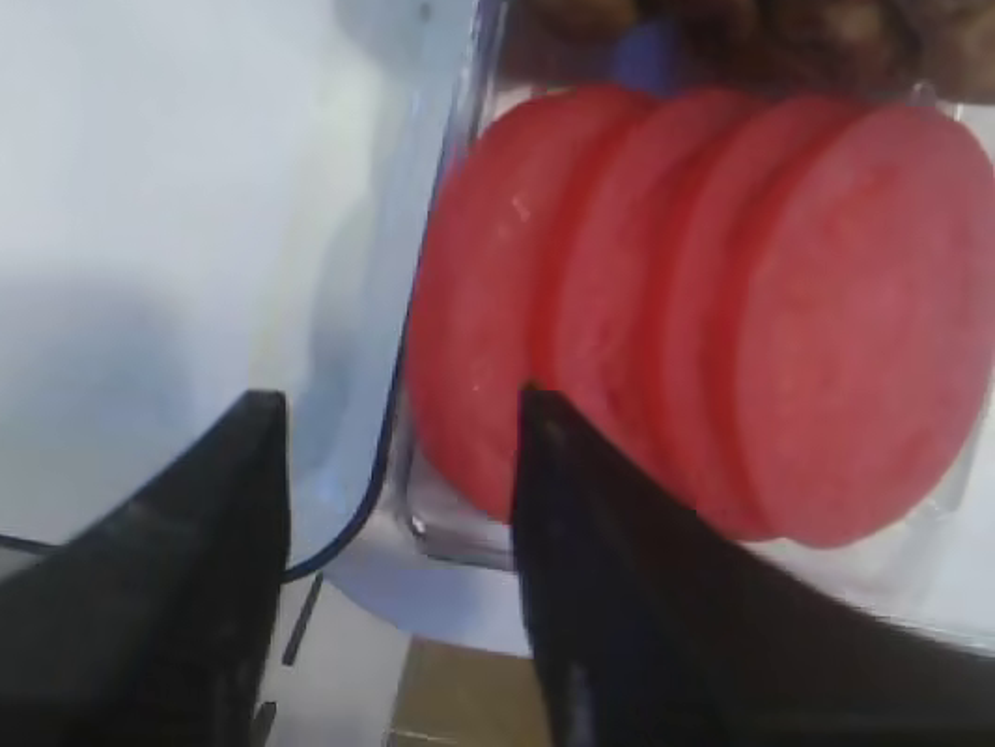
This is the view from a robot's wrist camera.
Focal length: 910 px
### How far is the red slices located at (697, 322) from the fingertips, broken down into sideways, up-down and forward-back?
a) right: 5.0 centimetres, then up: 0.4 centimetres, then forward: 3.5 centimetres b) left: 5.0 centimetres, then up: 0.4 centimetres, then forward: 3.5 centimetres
a)

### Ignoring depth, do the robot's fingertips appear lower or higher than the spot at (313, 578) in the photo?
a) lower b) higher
b)

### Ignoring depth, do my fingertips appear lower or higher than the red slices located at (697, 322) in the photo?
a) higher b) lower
b)

